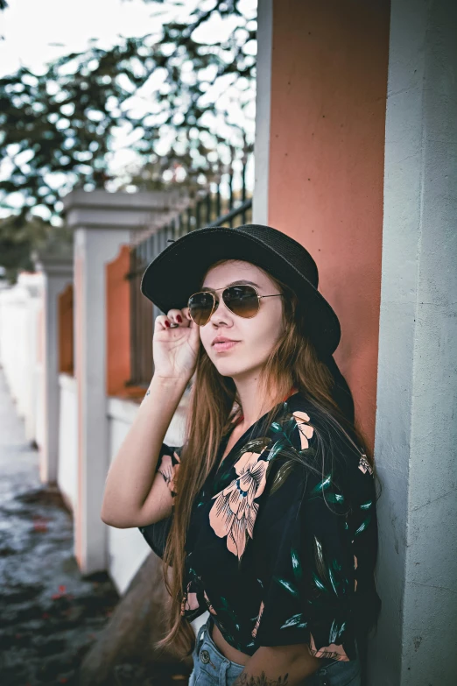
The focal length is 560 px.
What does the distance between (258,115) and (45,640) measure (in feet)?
12.8

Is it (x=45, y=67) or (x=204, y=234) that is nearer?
(x=204, y=234)

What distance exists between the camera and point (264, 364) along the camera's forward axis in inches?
71.2

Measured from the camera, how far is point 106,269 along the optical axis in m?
5.49

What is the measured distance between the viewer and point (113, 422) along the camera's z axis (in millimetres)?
5309

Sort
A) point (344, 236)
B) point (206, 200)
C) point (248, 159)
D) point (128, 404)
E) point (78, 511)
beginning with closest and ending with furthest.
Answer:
point (344, 236)
point (248, 159)
point (206, 200)
point (128, 404)
point (78, 511)

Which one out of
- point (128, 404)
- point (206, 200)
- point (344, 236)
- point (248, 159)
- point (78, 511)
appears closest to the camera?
point (344, 236)

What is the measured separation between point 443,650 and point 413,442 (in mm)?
634

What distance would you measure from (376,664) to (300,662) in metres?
0.35

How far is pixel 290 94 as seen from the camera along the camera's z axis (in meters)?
2.43

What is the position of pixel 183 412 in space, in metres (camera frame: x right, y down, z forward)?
(-0.26, 0.40, 3.30)

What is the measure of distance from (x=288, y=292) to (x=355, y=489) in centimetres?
64

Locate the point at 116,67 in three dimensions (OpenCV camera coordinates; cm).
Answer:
(-101, -250, 512)

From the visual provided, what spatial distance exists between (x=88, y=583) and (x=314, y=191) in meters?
4.46

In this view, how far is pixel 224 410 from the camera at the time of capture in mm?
2129

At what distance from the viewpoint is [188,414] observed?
2.19 meters

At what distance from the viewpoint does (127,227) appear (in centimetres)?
544

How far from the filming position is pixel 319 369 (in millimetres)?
1819

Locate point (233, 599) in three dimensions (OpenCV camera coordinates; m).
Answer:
(0.01, 0.70, 1.54)

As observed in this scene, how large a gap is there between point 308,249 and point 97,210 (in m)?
3.52

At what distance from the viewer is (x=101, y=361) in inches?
215

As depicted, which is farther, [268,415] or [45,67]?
[45,67]

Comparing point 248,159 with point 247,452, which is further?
point 248,159
